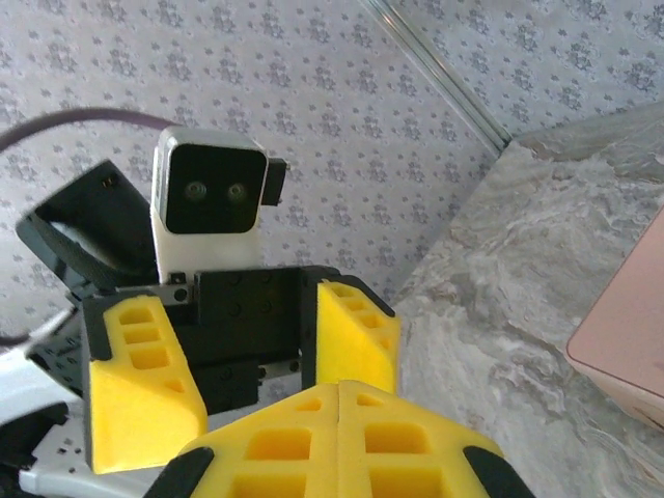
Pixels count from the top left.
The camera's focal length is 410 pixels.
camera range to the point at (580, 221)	52.1 cm
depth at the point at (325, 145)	77.3 cm
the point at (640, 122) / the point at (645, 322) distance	40.7 cm
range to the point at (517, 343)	47.2 cm
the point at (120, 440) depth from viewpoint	10.8 cm
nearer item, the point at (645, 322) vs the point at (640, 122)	The point at (645, 322)
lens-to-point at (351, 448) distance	6.4 cm
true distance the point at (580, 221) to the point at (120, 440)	56.6 cm
